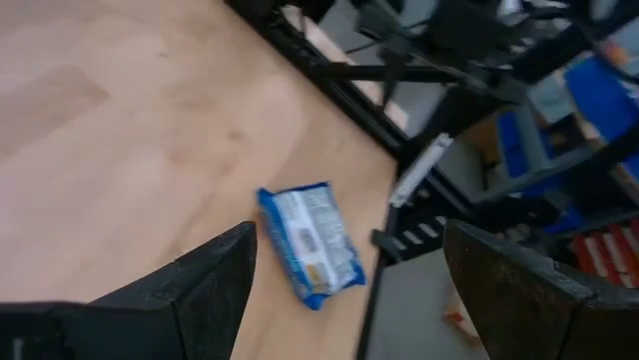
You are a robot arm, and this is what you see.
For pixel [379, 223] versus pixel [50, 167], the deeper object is pixel [379, 223].
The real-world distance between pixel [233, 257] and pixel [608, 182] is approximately 273.4 centimeters.
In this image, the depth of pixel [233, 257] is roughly 8.4 centimeters.
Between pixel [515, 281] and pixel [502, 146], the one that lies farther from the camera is pixel [502, 146].
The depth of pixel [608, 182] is 207.1 centimeters.
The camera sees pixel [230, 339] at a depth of 8.6 centimeters.
